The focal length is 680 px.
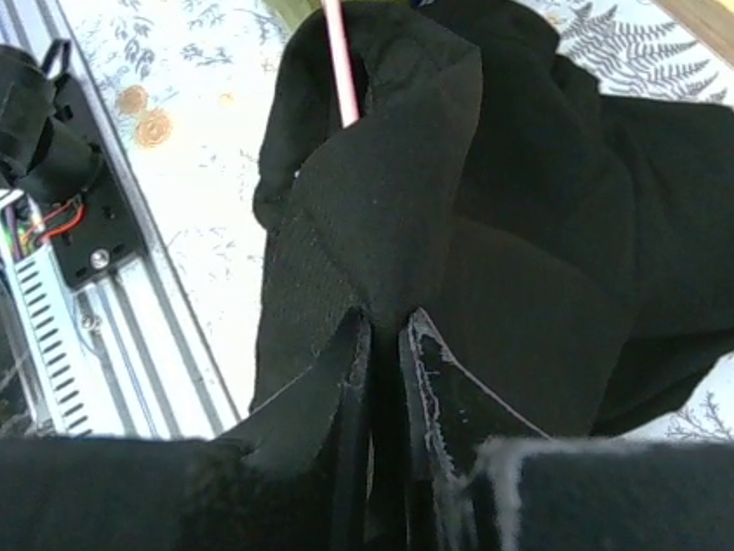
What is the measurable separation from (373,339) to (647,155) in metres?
0.389

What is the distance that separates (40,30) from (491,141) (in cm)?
47.3

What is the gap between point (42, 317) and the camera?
0.551m

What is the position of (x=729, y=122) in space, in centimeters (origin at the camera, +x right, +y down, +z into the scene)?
(24.5, -10.3, 44.4)

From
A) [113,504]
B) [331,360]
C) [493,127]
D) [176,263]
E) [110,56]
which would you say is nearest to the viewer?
[113,504]

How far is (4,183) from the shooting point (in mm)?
484

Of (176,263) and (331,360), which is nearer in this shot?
(331,360)

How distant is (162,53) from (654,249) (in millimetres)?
439

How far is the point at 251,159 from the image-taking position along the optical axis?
540 mm

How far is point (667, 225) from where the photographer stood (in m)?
0.415

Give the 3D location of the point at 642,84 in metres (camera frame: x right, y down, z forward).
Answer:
(0.200, -0.139, 0.477)

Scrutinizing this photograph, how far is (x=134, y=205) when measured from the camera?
55.6 cm

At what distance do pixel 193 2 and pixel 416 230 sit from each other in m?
0.534

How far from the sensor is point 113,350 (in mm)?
527

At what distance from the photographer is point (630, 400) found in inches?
15.76

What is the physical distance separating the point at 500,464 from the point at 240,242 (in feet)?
1.646

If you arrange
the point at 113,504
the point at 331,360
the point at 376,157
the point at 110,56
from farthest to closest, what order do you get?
the point at 110,56 → the point at 376,157 → the point at 331,360 → the point at 113,504

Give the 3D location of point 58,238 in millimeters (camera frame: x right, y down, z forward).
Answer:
(-249, -30, 555)

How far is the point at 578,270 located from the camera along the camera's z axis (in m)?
0.389

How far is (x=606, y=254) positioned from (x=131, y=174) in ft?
1.257

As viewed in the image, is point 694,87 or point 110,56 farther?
point 110,56

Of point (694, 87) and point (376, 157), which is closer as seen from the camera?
point (376, 157)

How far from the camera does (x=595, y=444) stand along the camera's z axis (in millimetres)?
34
